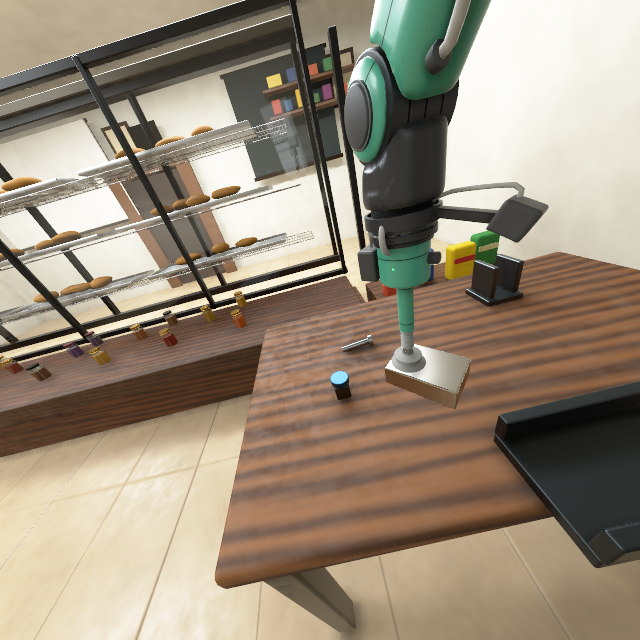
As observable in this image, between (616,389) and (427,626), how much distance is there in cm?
90.4

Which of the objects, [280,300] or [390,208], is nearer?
[390,208]

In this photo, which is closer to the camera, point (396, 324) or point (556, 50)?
point (396, 324)

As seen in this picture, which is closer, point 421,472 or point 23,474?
point 421,472

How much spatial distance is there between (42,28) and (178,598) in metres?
5.607

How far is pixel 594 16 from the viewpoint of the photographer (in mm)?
1351

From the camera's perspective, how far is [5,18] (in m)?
2.457

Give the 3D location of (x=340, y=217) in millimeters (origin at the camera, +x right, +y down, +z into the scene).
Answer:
(445, -2225, 4873)

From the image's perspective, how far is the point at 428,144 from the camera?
0.161 metres

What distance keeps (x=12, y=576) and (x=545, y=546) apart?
7.379ft

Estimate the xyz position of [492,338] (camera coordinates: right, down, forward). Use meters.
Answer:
(0.408, 0.044, 0.531)

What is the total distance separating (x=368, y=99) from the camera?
152 mm

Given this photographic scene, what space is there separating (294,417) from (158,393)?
1569 mm

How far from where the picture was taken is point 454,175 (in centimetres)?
284.8

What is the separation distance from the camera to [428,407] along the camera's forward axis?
1.395 feet

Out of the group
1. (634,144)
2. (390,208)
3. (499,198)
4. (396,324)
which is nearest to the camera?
(390,208)

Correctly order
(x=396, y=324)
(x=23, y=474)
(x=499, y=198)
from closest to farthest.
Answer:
(x=396, y=324), (x=23, y=474), (x=499, y=198)

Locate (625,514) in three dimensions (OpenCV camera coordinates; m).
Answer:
(0.335, 0.213, 0.246)

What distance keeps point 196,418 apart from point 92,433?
0.870m

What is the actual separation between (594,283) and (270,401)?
0.912 meters

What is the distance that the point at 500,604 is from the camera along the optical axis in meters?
0.676

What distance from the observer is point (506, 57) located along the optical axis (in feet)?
6.204

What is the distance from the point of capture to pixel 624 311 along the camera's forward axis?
0.504m
